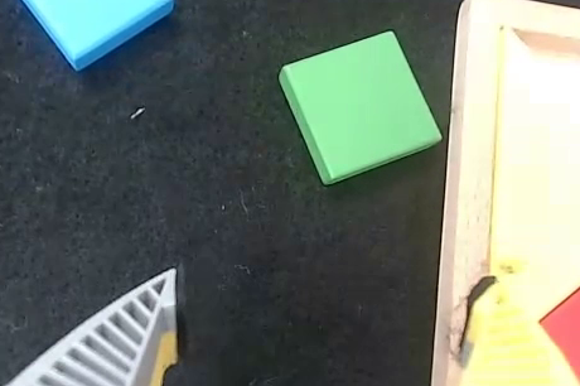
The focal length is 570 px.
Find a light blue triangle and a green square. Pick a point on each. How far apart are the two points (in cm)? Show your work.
Light blue triangle: pixel (90, 8), depth ≈ 16.2 cm
Green square: pixel (359, 105), depth ≈ 16.1 cm
Difference in the image plane ≈ 8.1 cm
Depth difference = 16.2 - 16.1 = 0.1 cm
Straight-line distance = sqrt(difference in the image plane^2 + depth difference^2) = sqrt(8.1^2 + 0.1^2) = 8.1 cm
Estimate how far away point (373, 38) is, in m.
0.165
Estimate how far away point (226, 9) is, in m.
0.172
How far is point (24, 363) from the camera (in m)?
0.146
